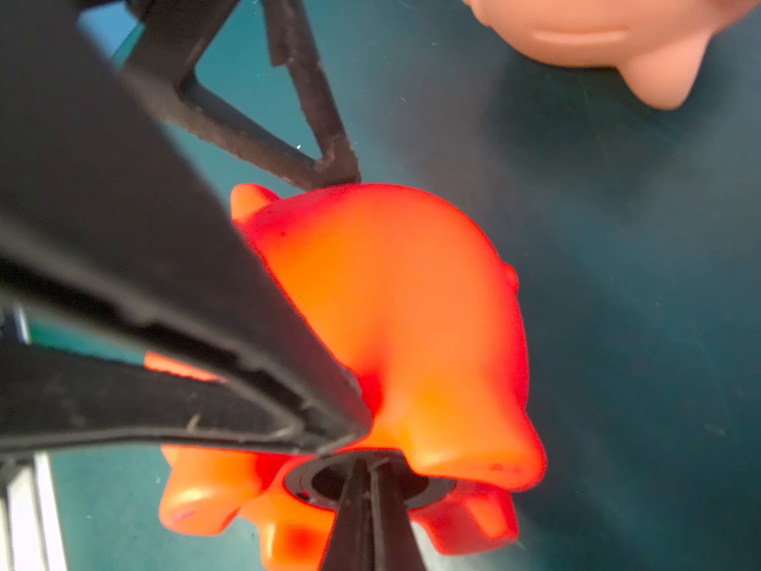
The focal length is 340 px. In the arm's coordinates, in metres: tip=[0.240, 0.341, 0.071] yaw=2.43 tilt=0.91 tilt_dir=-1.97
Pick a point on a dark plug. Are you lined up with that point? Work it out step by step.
Dark plug: at (313, 483)
Going straight down, the gripper lands at: (414, 469)
Offset right in the image ≈ -0.009 m
Offset up in the image ≈ 0.001 m
Image right, in the arm's axes = (cos(yaw), sin(yaw)) = (cos(2.43), sin(2.43)) = (-0.757, 0.653)
Image up, in the arm's axes = (-sin(yaw), cos(yaw)) = (-0.653, -0.757)
Move = offset right × image right + offset up × image up = -0.009 × (-0.757, 0.653) + 0.001 × (-0.653, -0.757) = (0.006, -0.007) m
Goal = tip + move = (0.240, 0.341) + (0.006, -0.007) = (0.246, 0.334) m
Distance to move = √(0.006² + (-0.007)²) = 0.009 m
Lined up (within 0.02 m)? 0.009 < 0.02, so yes
